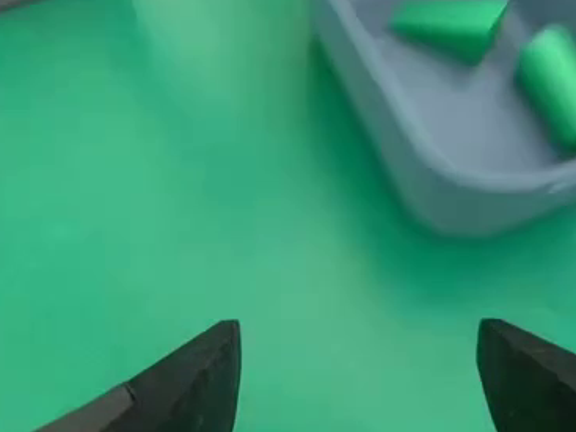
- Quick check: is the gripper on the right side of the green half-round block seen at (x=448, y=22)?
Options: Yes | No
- No
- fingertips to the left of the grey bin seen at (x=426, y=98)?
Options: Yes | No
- Yes
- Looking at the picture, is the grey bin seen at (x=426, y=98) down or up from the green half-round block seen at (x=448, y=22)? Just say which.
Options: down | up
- down
